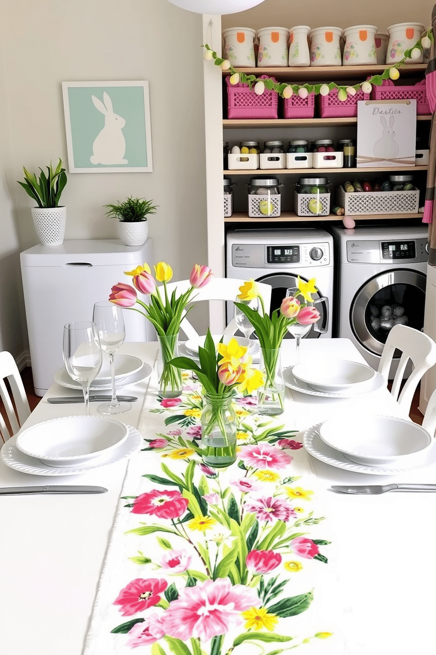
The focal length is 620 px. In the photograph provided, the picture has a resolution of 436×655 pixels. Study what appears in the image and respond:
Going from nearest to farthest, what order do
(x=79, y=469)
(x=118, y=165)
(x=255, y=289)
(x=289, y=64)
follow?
1. (x=79, y=469)
2. (x=255, y=289)
3. (x=289, y=64)
4. (x=118, y=165)

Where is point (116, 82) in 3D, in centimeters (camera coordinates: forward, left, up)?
(361, 59, 142)

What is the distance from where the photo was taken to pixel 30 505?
3.44 feet

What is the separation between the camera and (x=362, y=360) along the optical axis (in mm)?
1854

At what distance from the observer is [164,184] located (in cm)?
379

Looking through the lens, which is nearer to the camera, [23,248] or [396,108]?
[396,108]

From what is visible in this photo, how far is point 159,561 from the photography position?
0.89 meters

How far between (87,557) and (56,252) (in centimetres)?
269

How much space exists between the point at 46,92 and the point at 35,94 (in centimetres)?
7

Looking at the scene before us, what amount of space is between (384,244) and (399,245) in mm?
84

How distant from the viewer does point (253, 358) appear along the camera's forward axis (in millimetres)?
1779

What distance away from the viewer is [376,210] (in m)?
3.39

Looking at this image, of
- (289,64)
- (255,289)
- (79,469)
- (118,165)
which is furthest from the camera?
(118,165)

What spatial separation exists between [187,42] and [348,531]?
10.8ft

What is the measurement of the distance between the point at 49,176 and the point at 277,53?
1465 mm

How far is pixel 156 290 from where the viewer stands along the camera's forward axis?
4.98 ft

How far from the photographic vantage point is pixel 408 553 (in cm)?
89

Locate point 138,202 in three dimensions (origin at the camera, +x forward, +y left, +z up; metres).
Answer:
(3.65, 0.47, 0.73)

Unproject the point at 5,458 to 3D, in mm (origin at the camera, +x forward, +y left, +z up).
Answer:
(1183, 404, -249)

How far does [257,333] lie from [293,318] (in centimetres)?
9

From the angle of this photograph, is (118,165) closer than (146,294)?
No

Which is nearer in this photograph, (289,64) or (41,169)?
(289,64)

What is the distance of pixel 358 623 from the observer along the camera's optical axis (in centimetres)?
76
